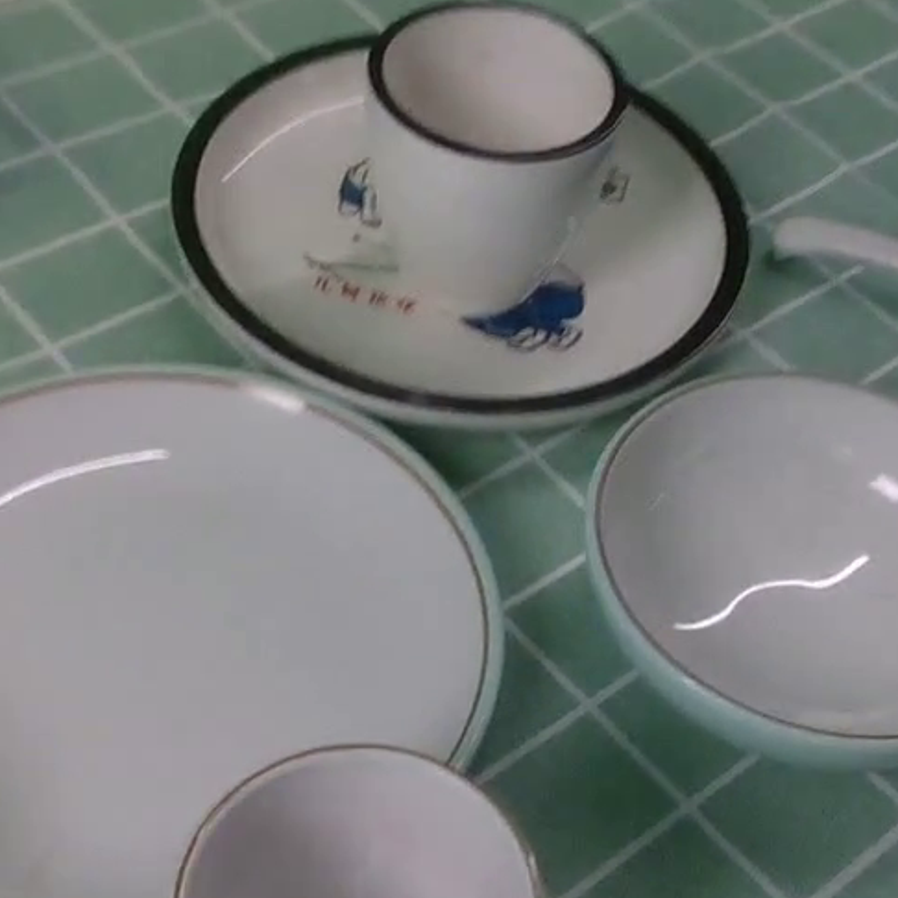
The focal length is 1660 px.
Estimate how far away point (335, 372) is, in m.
0.490
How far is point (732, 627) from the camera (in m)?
0.469
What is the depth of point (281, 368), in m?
0.493
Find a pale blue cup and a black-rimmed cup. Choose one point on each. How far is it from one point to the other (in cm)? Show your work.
Pale blue cup: at (357, 891), depth ≈ 37.6 cm
Black-rimmed cup: at (497, 87), depth ≈ 50.9 cm
Gap across the image ≈ 21.7 cm
Depth gap = 50.9 − 37.6 = 13.3 cm
Distance = √(gap across the image² + depth gap²) = √(21.7² + 13.3²) = 25.5 cm
